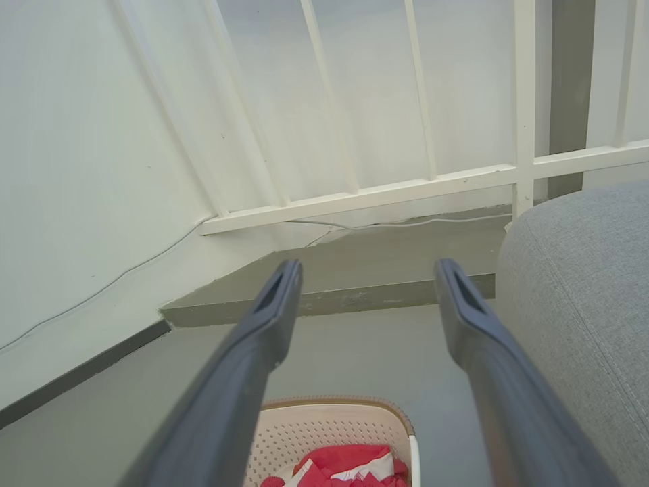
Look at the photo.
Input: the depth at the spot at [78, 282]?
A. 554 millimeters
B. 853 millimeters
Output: B. 853 millimeters
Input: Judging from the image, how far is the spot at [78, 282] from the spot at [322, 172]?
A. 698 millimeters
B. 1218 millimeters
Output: A. 698 millimeters
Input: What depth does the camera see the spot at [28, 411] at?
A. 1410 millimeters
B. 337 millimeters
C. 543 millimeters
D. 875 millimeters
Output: D. 875 millimeters
